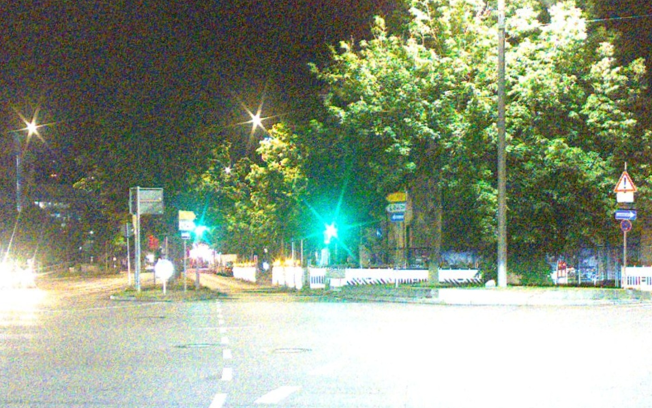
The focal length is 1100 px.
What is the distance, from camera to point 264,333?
22.6 m

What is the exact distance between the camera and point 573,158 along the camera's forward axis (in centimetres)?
4222

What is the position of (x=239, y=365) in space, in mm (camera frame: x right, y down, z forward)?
(-1228, 2198, 15860)

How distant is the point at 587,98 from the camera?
159 feet

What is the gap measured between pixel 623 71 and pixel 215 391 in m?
35.3

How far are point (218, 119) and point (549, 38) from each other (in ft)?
76.7

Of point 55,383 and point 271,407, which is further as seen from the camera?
point 55,383

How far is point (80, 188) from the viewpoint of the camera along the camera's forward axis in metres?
60.3

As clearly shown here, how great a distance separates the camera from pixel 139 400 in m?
12.0

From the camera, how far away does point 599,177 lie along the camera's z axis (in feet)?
141

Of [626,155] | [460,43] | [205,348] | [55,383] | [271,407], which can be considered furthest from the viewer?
[626,155]

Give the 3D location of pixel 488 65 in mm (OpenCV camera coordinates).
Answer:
(6056, -4925, 40892)

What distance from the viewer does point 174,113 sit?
58.9 metres

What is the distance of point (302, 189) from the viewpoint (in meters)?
62.8

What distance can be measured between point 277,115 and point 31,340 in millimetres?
45146

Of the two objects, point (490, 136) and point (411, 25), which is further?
point (411, 25)

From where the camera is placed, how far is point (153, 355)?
57.7 feet

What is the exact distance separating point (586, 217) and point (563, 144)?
285cm

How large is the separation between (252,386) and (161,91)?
156 ft

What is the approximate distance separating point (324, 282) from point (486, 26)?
1609 cm

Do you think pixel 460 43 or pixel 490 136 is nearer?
pixel 490 136

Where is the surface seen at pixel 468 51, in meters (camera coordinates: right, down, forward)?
(5.63, -5.74, 43.43)

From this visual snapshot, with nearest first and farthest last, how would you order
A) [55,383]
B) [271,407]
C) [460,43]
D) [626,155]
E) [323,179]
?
[271,407]
[55,383]
[460,43]
[626,155]
[323,179]
